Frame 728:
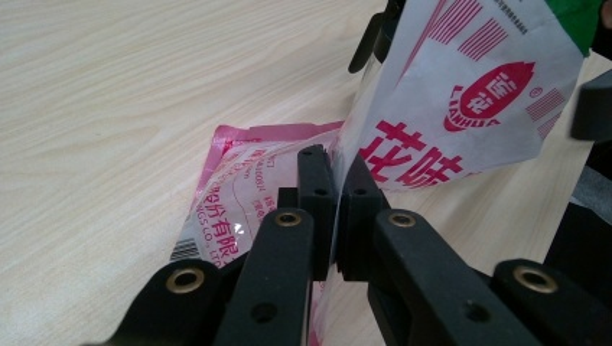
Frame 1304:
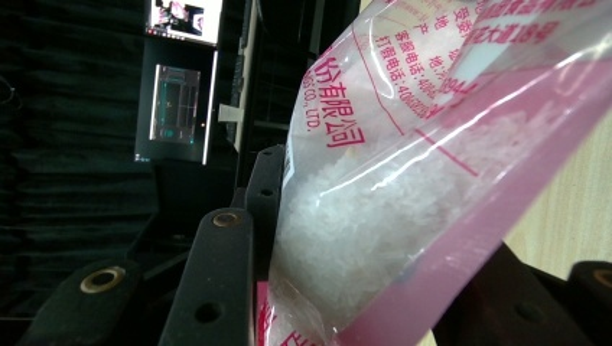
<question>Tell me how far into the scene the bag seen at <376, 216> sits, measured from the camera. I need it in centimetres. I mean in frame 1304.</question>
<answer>6.9 cm</answer>
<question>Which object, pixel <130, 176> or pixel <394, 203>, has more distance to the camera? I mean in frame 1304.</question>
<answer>Pixel <130, 176></answer>
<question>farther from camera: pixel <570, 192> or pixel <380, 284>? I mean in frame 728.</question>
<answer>Pixel <570, 192></answer>
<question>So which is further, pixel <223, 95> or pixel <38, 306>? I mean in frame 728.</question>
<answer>Pixel <223, 95></answer>
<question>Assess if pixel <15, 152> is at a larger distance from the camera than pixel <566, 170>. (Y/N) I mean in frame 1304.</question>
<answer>Y</answer>
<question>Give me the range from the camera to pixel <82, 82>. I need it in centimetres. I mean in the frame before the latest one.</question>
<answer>22.3 cm</answer>
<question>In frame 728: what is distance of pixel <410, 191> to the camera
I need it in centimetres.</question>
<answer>21.7 cm</answer>
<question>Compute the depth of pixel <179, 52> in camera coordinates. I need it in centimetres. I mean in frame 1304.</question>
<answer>172.0 cm</answer>
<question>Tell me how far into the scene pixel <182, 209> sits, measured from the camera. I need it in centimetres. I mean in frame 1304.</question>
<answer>203.8 cm</answer>
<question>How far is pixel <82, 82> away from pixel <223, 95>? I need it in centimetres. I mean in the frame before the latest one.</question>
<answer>9.8 cm</answer>
